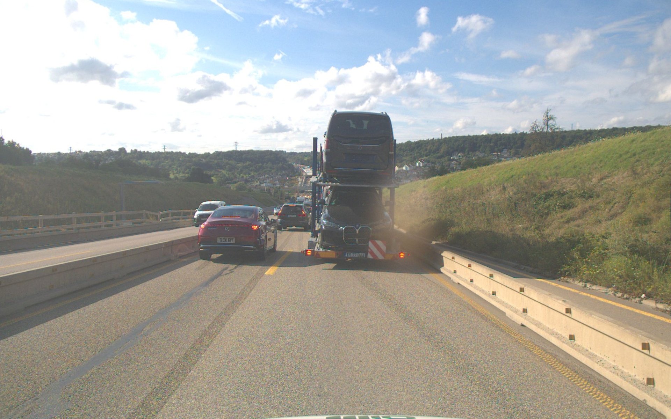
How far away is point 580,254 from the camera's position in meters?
11.9

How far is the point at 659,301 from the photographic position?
895 centimetres

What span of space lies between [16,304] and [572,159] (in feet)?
130

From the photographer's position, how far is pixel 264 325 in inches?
284

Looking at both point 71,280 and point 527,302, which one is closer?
point 527,302

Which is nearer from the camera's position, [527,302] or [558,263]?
[527,302]

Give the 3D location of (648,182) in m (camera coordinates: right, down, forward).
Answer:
(11.23, -0.81, 20.59)

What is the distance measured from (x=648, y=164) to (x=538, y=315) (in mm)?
20418

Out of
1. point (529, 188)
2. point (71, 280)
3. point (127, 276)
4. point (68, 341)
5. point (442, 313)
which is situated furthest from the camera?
point (529, 188)

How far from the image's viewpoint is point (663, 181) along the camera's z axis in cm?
1769

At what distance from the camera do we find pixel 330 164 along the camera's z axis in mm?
14117

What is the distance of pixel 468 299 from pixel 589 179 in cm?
2507

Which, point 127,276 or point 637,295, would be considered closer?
point 637,295

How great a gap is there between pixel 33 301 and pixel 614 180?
25234 mm

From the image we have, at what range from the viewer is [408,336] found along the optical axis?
6.71 metres

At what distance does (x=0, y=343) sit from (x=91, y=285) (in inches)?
159

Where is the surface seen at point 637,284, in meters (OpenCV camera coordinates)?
(4.92, 1.24, 9.35)

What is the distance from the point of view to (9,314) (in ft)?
24.8

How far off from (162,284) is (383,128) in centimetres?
645

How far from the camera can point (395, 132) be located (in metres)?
14.0

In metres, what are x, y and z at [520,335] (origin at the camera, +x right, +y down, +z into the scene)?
(2.15, 1.47, 6.74)

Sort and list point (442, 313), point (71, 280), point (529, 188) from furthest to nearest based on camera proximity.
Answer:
point (529, 188) → point (71, 280) → point (442, 313)

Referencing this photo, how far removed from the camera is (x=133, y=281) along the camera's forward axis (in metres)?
11.0
